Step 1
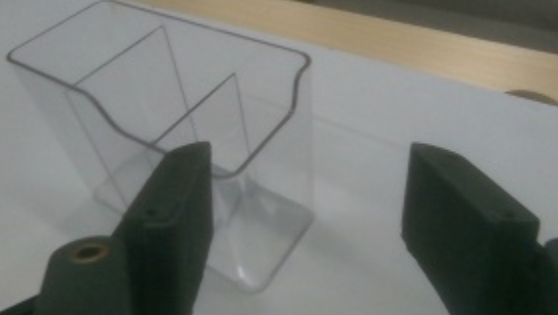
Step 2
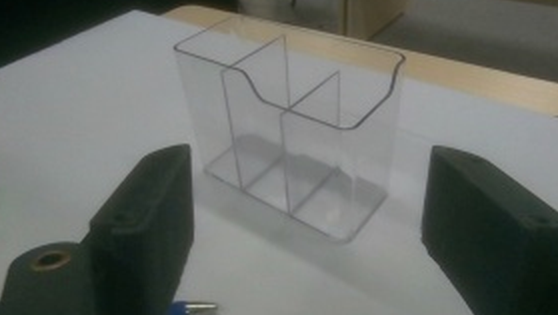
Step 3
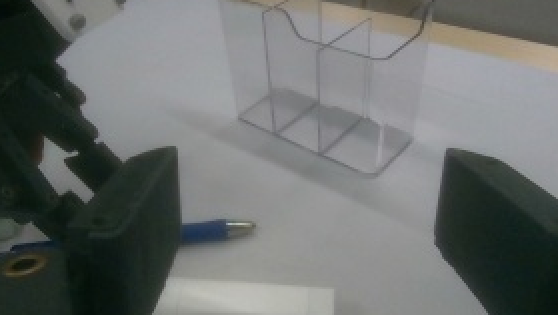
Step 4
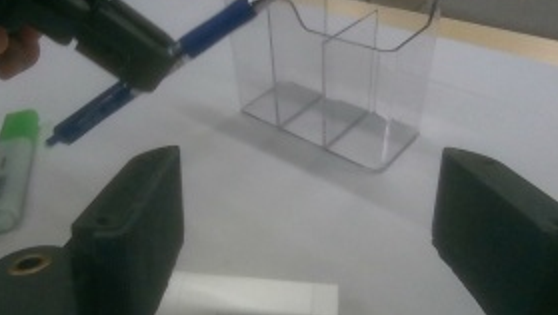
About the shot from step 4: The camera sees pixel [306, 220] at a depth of twenty-five centimetres.
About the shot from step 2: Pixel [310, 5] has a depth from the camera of two hundred thirty-one centimetres.
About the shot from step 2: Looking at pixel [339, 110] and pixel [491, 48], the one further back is pixel [491, 48].
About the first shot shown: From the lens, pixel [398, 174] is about twenty-six centimetres away.
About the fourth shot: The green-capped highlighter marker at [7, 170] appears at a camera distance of twenty-eight centimetres.
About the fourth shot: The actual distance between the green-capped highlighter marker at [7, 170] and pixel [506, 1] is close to two hundred forty-two centimetres.
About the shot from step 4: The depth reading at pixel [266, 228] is twenty-five centimetres.
